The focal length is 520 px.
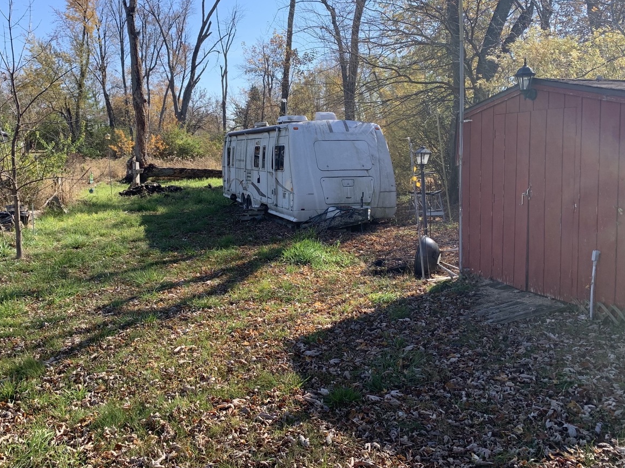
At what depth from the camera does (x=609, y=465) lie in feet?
10.9

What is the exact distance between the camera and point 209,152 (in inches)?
1276

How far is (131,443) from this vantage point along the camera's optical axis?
3.72m

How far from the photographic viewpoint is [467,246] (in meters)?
7.67

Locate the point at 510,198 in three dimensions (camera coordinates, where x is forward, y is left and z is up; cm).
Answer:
(665, -249, 46)

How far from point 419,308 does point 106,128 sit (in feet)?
106

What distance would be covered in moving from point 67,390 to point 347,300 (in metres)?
3.66

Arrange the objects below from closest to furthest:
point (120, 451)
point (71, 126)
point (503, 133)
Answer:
point (120, 451) → point (503, 133) → point (71, 126)

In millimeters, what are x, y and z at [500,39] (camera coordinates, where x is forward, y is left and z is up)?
(12867, -4652, 4847)

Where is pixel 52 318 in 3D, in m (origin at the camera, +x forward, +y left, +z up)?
(6.36, 3.24, -1.05)

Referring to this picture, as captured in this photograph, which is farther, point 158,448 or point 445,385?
point 445,385

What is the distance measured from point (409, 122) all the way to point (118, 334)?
11513 mm

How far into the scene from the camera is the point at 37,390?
4.52 metres

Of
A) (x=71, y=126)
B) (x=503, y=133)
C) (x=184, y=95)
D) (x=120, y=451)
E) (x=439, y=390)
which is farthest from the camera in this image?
(x=184, y=95)

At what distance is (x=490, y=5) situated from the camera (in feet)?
43.7

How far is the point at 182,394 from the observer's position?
4.45 metres

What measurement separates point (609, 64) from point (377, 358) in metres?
9.16

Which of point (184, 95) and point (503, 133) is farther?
point (184, 95)

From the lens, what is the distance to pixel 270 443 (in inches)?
148

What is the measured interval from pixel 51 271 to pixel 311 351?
209 inches

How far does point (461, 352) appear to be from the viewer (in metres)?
5.15

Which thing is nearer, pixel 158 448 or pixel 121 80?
pixel 158 448

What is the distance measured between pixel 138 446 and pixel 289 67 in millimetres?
20033
